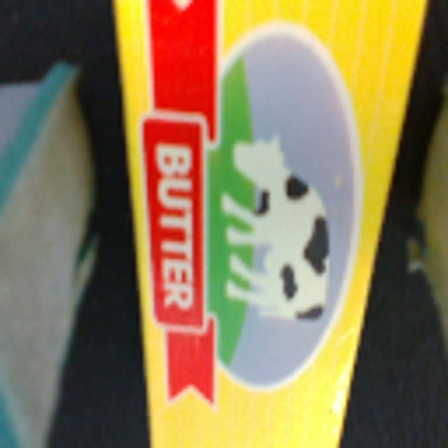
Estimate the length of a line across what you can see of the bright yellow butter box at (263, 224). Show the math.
Physical span ≈ 3.9 cm
Endpoints: (138, 224), (379, 224)
Span in the image = 379 − 138 = 241 px
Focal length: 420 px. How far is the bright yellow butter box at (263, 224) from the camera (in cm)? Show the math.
Depth = focal length × physical span ÷ span in the image = 420 × 3.9 ÷ 241 = 6.8 cm
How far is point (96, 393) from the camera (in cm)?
11.6
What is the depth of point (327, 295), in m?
0.074
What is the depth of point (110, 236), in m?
0.095
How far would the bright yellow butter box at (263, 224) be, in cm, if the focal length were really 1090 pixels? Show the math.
Depth = focal length × physical span ÷ span in the image = 1090 × 3.9 ÷ 241 = 17.6 cm
